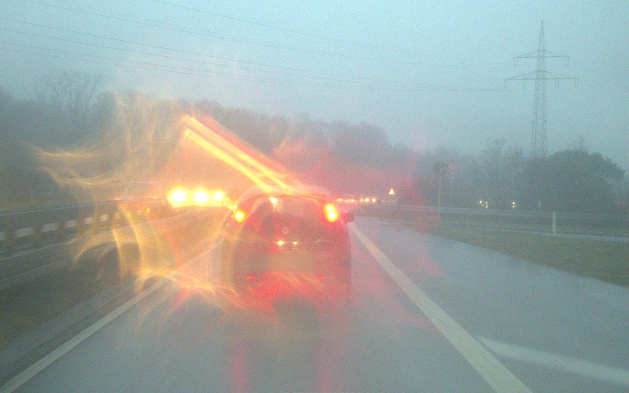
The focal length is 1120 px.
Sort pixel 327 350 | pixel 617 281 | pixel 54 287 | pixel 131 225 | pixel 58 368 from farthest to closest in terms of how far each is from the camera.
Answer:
pixel 131 225
pixel 617 281
pixel 54 287
pixel 327 350
pixel 58 368

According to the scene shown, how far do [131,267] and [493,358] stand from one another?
9.36 meters

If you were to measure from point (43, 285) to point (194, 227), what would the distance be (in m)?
2.62

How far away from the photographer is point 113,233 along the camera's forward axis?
1939 centimetres

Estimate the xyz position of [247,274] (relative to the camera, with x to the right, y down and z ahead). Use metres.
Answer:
(-0.75, 0.93, 12.89)

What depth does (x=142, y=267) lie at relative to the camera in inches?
683

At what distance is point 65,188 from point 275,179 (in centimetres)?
5127

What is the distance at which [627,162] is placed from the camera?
1748 centimetres

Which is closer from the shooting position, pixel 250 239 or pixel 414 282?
pixel 250 239

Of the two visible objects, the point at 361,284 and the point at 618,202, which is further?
the point at 618,202

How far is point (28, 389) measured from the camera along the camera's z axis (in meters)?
8.39

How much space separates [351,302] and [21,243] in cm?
382

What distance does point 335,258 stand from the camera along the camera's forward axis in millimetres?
12798

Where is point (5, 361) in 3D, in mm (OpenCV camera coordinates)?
(-2495, 1366, 9115)

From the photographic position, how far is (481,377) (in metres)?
8.86

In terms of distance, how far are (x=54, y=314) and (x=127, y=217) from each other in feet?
32.0

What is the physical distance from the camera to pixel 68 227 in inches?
611

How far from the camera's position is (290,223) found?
12.9m

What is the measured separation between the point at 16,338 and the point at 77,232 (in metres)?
5.85

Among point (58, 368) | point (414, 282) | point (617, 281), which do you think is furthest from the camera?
point (617, 281)

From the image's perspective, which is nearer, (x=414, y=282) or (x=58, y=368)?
(x=58, y=368)

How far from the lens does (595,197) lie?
17.5 meters

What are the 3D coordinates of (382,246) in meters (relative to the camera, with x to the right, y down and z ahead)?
(0.80, 0.61, 12.78)
